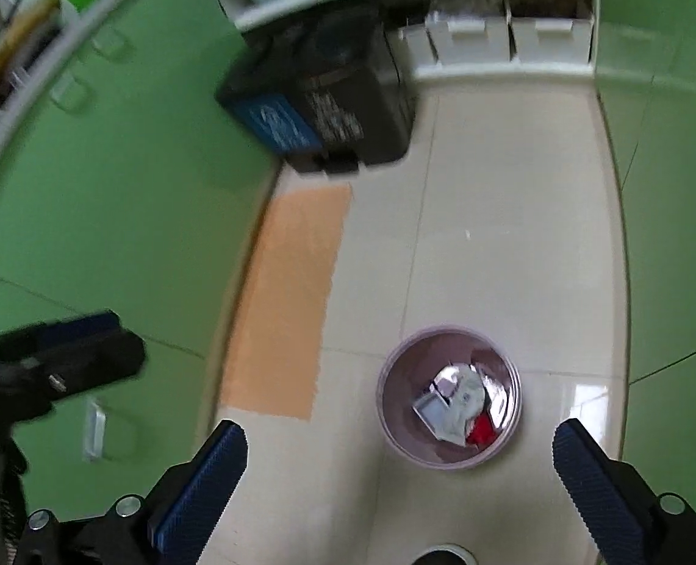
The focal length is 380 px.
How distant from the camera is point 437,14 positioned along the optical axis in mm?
785

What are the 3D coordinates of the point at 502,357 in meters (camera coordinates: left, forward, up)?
(-0.208, 0.469, -0.100)

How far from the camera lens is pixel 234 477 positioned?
3.84 inches

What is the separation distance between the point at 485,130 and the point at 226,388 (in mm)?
954

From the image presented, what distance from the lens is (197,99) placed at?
797 mm

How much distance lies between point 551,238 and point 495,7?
0.651 meters

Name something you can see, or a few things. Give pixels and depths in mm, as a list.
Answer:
- white shelves (504,69): 834 mm

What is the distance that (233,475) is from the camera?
0.097 meters

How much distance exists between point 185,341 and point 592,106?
47.29 inches

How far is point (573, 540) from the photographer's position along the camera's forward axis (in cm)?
46.5

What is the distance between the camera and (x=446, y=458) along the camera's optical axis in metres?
0.561

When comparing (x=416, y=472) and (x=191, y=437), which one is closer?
(x=416, y=472)

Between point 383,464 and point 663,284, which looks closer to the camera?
point 663,284

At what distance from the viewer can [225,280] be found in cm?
95.7

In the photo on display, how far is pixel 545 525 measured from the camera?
19.77 inches

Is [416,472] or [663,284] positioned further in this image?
[416,472]

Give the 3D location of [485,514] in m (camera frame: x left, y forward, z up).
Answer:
(-0.245, 0.560, -0.426)

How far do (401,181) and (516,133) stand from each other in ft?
1.067
